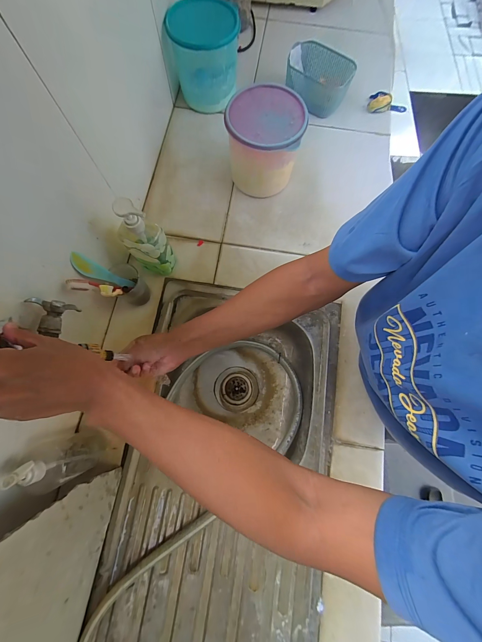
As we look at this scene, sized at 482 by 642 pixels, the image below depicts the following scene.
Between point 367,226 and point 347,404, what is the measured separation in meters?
0.378

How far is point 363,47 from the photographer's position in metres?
0.826

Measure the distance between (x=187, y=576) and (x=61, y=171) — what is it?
0.767m

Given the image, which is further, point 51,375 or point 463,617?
point 51,375

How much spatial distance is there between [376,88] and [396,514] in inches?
51.52

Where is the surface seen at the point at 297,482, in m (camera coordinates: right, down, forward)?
(0.053, 0.152, 0.238)

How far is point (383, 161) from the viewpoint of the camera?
648 mm

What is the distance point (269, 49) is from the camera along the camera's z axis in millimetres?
768

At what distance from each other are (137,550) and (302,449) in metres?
0.353

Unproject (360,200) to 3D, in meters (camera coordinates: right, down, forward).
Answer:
(0.303, -0.308, 0.646)

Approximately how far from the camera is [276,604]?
17.70 inches

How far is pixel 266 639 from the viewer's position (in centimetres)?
43.4

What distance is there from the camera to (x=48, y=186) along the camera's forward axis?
48.3 cm

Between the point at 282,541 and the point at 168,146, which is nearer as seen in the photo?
the point at 282,541

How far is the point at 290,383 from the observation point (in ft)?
2.119

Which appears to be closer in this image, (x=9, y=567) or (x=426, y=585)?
(x=426, y=585)

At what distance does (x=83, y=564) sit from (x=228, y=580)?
9.67 inches

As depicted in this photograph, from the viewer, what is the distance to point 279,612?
44.5cm

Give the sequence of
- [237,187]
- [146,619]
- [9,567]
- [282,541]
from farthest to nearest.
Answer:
[237,187] > [146,619] > [9,567] > [282,541]

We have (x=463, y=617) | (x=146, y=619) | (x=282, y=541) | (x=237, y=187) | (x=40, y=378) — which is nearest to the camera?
(x=463, y=617)

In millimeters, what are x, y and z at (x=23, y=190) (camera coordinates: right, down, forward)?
(-402, -242, 471)

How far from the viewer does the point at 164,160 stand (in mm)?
676

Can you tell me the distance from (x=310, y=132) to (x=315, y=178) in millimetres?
146
